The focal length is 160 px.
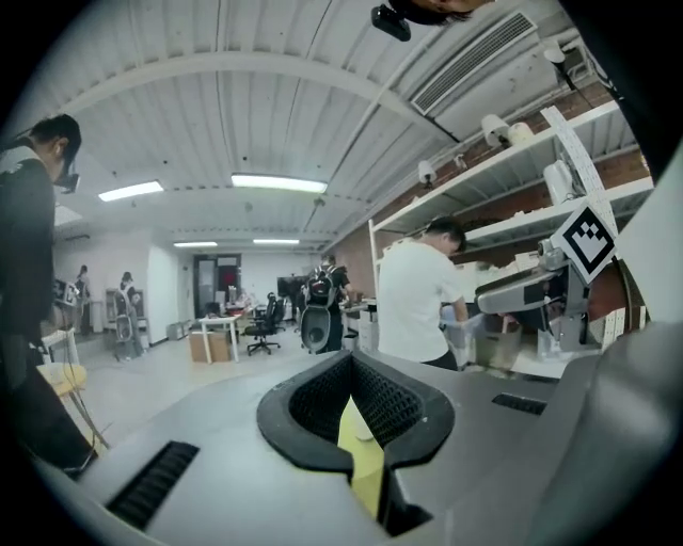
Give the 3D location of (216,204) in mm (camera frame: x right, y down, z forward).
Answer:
(-2468, -1273, 2458)

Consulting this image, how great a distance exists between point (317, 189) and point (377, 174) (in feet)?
3.479

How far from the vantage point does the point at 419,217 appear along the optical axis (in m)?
1.604

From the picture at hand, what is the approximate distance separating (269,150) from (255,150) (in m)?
0.175

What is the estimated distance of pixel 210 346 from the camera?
2074 mm

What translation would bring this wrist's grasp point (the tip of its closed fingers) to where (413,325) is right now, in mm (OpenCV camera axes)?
(330, 223, 647)

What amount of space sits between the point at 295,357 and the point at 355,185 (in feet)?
10.381

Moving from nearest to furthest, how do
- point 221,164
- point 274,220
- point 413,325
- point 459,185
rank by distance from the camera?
point 413,325, point 459,185, point 221,164, point 274,220

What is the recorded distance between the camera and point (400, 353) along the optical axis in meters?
0.779

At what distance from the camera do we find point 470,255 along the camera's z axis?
1.472 metres

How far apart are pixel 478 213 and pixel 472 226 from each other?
0.611 meters

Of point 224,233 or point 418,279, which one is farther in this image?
point 224,233

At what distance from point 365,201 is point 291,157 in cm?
177.2

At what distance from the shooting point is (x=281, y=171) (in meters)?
2.024

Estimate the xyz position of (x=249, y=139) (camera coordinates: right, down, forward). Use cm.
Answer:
(-110.6, -150.9, 137.4)

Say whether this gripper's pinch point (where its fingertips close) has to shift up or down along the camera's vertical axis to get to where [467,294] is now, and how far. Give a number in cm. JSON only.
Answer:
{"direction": "down", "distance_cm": 10.9}

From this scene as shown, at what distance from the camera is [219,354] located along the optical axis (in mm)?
2109

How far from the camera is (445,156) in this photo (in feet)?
4.801

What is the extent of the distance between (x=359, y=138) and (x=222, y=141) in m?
1.612

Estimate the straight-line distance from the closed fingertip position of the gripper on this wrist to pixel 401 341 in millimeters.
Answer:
794

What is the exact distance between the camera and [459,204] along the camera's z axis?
1324mm

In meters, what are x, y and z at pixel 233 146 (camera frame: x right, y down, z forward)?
(-1.344, -1.485, 1.405)

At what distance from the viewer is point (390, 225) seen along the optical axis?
6.054ft

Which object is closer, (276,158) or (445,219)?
(445,219)

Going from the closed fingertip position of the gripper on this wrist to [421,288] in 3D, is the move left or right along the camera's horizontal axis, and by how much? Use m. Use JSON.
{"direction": "right", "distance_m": 0.359}

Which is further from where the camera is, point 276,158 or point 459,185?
point 276,158

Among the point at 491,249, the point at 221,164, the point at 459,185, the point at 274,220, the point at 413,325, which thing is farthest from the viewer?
the point at 274,220
